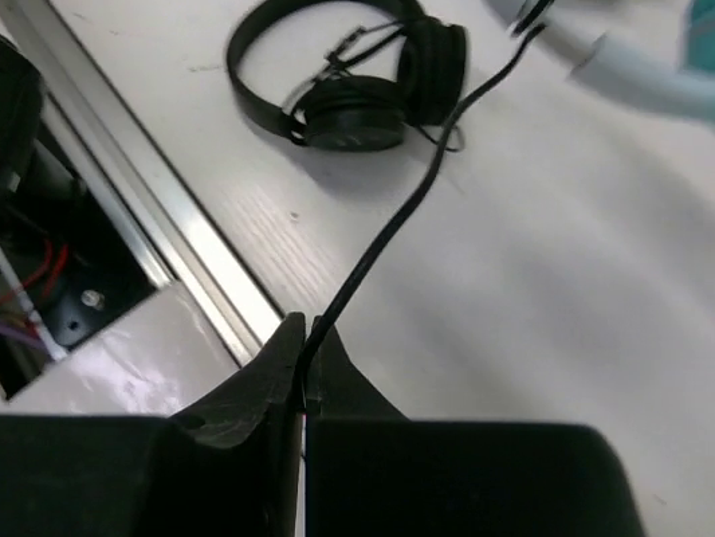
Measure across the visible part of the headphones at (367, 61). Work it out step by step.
Actual span ≈ 16.6 cm
Opposite edges: (227, 61), (466, 61)
Apparent span = 466 − 227 = 239 px
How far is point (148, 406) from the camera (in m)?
0.316
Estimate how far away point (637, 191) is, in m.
0.361
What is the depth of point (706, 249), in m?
0.347
